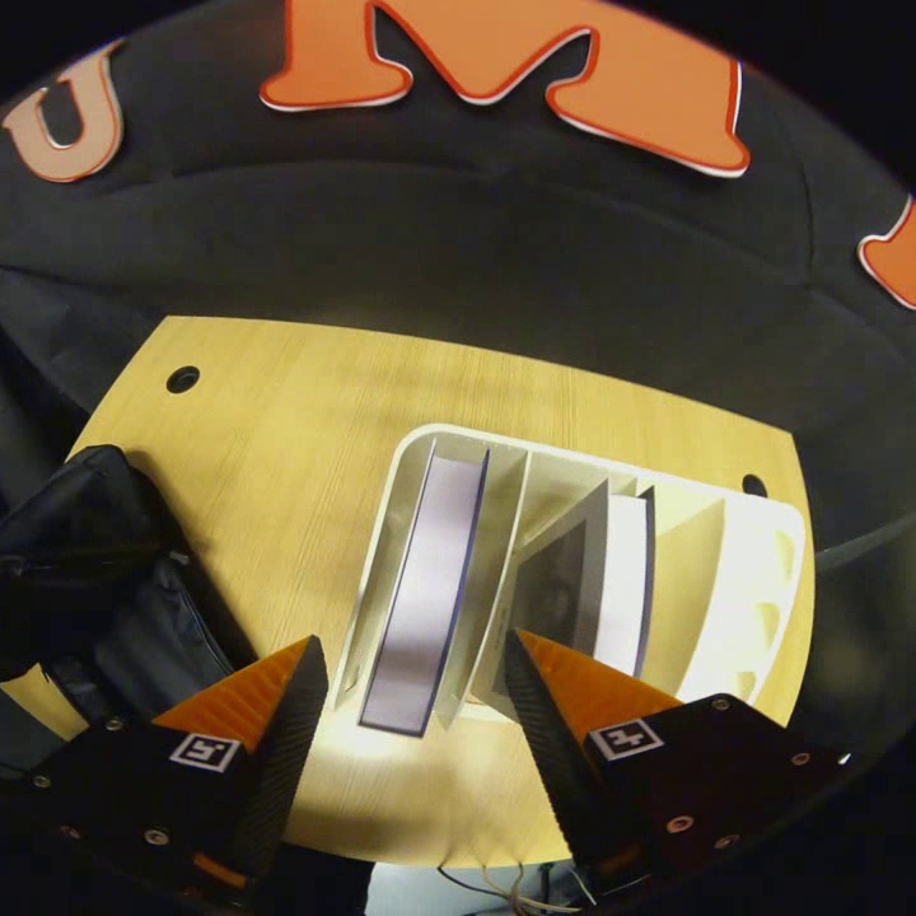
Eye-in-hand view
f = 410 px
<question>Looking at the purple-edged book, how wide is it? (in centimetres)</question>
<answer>3.4cm</answer>
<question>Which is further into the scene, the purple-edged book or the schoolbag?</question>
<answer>the schoolbag</answer>
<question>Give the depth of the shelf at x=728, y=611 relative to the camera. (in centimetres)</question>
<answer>21.8cm</answer>
